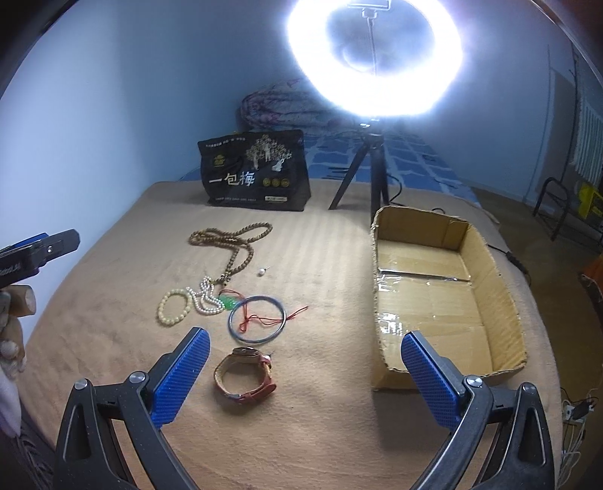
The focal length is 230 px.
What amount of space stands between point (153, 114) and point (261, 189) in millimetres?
523

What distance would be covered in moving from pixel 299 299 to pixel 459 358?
21.2 centimetres

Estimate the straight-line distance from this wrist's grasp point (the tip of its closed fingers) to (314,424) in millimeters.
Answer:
127

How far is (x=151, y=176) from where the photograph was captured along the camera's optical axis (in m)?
0.596

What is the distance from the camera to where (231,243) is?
1.266 ft

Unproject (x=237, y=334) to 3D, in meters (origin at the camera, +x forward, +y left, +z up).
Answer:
(0.256, 0.078, -0.085)

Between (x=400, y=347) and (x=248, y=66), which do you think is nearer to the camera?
(x=400, y=347)

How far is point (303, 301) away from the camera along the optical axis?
0.289m

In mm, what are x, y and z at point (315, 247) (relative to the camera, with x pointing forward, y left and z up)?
(368, -18, 23)

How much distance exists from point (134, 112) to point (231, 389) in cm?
75.4

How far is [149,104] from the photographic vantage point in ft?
1.576

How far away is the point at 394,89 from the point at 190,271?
16.85 inches

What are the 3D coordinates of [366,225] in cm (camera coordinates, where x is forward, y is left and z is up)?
(41.3, -11.7, 6.8)

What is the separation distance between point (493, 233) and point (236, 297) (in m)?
0.542

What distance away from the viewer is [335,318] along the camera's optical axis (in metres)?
0.268

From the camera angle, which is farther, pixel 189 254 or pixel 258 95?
pixel 258 95

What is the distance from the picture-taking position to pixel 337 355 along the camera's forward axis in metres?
0.232

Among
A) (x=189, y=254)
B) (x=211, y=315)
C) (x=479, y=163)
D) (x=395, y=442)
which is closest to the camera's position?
(x=395, y=442)

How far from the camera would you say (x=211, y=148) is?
42.2 centimetres

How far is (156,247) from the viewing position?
0.389m

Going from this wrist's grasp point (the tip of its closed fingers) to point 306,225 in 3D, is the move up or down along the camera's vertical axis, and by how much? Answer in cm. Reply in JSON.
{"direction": "up", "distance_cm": 10.2}

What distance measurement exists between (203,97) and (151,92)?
0.963 feet

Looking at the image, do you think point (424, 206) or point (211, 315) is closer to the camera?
point (211, 315)

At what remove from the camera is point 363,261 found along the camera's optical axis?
340 mm

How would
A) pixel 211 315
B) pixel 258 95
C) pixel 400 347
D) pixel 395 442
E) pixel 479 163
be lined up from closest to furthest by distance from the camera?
pixel 395 442 < pixel 400 347 < pixel 211 315 < pixel 258 95 < pixel 479 163

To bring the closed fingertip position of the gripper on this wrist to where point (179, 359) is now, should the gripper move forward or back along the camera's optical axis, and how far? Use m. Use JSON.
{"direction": "back", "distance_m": 0.052}

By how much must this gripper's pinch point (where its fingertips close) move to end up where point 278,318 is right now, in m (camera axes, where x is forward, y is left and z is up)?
(0.143, 0.031, -0.031)
